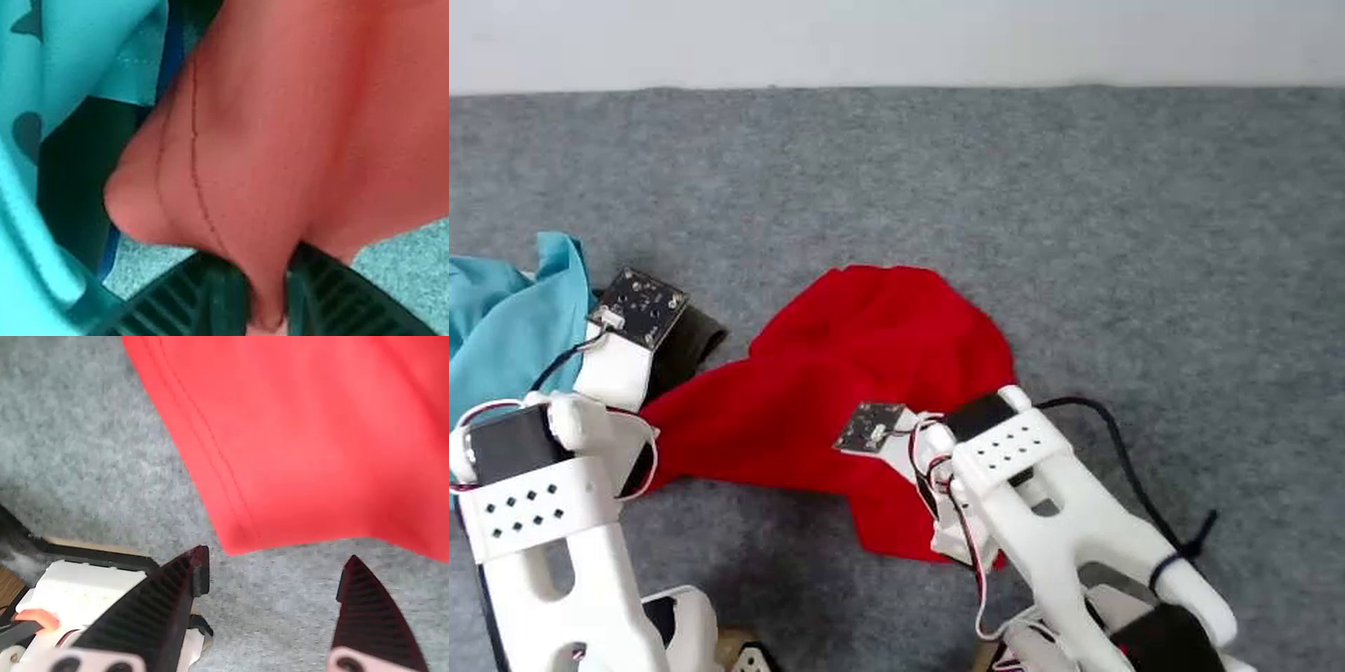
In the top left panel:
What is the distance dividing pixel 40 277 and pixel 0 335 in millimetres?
12

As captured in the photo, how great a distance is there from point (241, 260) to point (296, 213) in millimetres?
14

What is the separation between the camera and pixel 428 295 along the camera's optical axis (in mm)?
215

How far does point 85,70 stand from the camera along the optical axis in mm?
144

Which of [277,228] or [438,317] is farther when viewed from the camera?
[438,317]

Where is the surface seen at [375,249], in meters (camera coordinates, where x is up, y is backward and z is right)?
(-0.027, -0.218, 0.050)

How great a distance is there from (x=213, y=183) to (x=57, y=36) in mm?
44

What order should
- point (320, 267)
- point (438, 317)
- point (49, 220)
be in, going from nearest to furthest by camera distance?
point (320, 267) → point (49, 220) → point (438, 317)

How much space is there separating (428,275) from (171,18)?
116 mm

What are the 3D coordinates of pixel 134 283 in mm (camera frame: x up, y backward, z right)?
(-41, -247, -32)

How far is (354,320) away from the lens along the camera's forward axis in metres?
0.104

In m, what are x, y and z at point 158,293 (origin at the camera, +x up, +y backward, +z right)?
(-0.021, -0.114, -0.011)

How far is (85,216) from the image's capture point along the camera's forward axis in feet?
0.573

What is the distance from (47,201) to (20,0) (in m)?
0.051

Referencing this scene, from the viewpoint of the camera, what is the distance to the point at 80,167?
168 millimetres

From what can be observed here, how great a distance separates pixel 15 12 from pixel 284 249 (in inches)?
2.72

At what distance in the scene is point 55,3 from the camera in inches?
5.64

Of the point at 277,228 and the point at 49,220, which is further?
the point at 49,220

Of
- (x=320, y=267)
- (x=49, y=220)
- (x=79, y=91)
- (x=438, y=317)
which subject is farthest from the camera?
(x=438, y=317)

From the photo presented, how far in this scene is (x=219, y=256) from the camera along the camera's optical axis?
0.422 feet

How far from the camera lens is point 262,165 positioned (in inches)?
5.05

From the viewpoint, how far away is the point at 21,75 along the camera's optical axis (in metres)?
0.125
